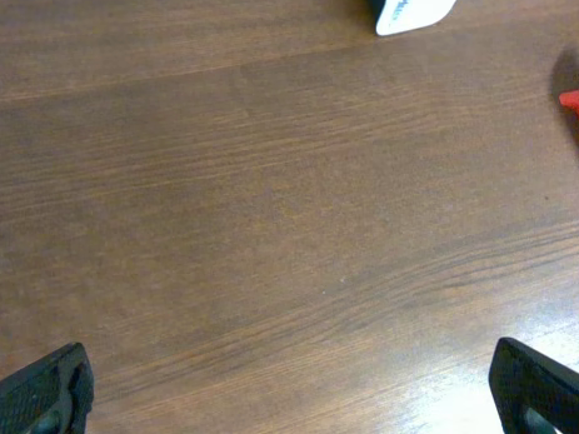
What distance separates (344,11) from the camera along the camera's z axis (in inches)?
16.95

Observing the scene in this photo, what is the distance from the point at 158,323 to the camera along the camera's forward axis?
350mm

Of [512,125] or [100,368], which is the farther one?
[512,125]

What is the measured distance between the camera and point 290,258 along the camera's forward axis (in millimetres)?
380

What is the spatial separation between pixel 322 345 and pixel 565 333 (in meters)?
0.265

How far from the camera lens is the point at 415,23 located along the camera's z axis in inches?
16.97

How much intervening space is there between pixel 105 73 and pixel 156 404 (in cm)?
29.9

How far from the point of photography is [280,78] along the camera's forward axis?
406 millimetres

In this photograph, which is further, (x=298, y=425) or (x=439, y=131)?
(x=439, y=131)

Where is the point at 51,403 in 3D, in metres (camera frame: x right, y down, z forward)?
(-0.048, 0.037, 0.081)

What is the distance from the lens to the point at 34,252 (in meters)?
0.342

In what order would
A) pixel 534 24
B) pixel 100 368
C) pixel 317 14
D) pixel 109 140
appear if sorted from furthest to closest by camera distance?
pixel 534 24 → pixel 317 14 → pixel 109 140 → pixel 100 368

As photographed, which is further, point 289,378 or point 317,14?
point 317,14

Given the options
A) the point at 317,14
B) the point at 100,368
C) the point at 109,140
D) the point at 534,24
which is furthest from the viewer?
the point at 534,24

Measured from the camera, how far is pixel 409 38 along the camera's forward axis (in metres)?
0.440

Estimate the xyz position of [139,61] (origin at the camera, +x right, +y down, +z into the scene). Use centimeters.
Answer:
(-14.1, -14.6, 38.3)

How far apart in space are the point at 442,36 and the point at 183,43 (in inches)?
11.01

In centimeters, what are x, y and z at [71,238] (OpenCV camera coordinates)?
(-18.7, 1.8, 34.9)

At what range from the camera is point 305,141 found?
15.76 inches

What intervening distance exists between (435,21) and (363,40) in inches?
3.63

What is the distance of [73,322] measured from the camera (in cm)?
33.8

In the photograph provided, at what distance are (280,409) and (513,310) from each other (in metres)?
0.256

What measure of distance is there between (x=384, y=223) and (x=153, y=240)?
0.219 metres
